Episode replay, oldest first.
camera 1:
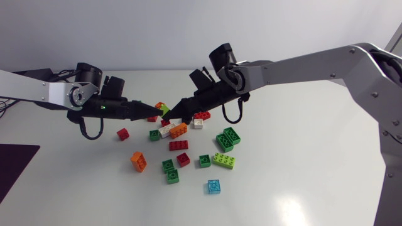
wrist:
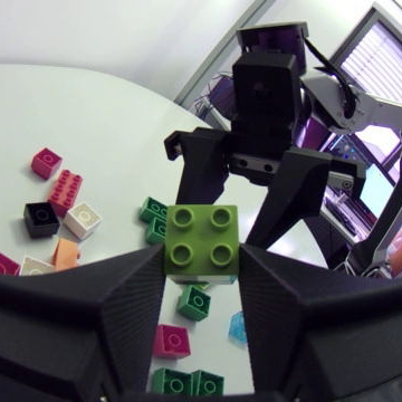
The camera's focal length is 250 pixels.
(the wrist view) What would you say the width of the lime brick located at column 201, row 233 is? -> Roughly 0.031 m.
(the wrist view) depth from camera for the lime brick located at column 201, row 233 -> Roughly 0.108 m.
